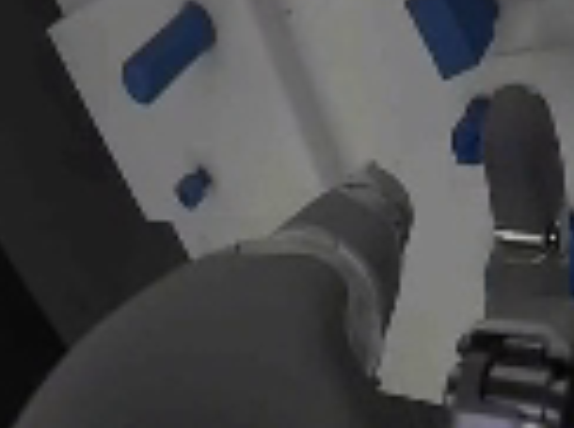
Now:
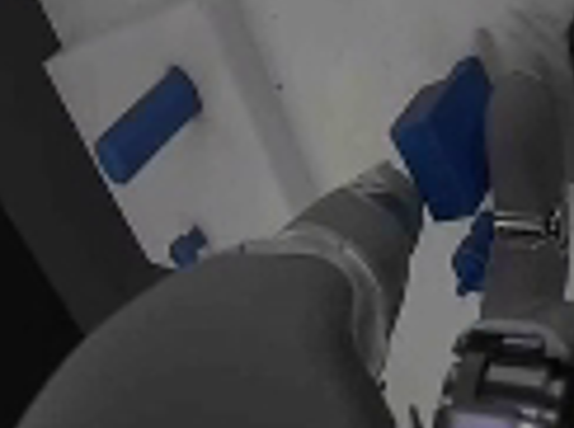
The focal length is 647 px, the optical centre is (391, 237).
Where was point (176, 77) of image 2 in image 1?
[191, 11]
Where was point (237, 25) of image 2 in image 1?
out of view
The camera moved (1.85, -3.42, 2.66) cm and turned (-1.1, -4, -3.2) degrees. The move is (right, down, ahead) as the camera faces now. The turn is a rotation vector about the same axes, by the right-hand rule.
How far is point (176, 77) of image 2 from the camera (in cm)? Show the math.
In image 1: (191, 11)
Lens distortion: too large to triangulate
Depth: about 21.1 cm
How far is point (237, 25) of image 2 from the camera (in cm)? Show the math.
In image 1: out of view, so can't triangulate
Depth: about 19.8 cm
